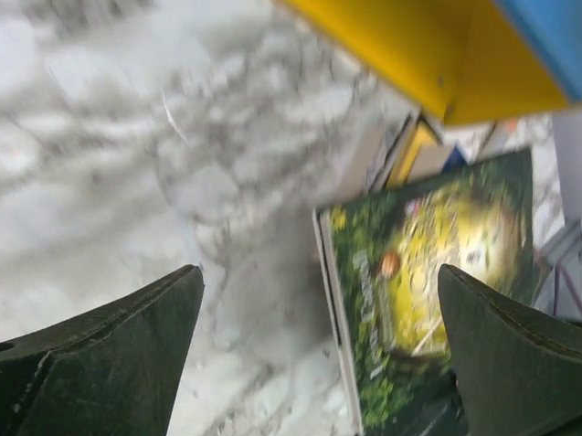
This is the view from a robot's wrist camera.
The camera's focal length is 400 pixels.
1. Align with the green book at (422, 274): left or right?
The green book at (422, 274)? right.
